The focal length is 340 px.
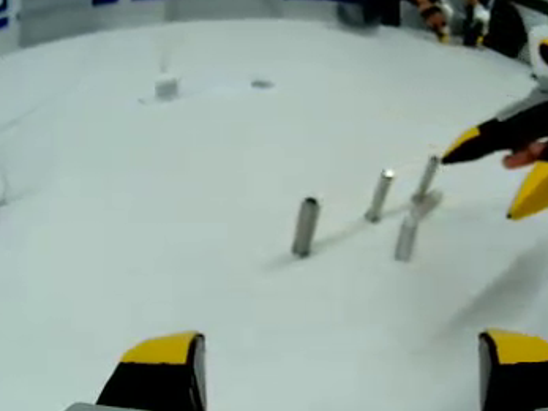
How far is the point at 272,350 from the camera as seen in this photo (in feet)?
0.71

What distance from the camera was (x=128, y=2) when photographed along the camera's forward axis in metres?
1.65

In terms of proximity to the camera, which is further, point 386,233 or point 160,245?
point 386,233

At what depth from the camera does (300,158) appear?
0.39 meters

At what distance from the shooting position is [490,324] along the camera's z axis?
0.754ft

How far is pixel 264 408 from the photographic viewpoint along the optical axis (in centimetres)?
18.6

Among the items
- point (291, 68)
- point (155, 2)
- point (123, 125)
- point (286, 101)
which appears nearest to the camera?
point (123, 125)

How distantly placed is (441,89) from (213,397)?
29.66 inches

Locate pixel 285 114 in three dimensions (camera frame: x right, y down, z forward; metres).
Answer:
(0.014, -0.132, 0.478)

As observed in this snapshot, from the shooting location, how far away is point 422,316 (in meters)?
0.24

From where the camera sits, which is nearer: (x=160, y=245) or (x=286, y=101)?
(x=160, y=245)

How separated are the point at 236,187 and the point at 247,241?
0.243ft

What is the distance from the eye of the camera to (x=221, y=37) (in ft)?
2.60

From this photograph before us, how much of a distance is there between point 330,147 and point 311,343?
265mm

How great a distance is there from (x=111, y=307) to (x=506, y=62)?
1.76 m

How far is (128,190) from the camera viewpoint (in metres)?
0.33

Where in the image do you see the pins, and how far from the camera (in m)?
(379, 196), 0.302 m

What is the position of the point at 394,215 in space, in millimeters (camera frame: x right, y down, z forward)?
(123, 12, 330)
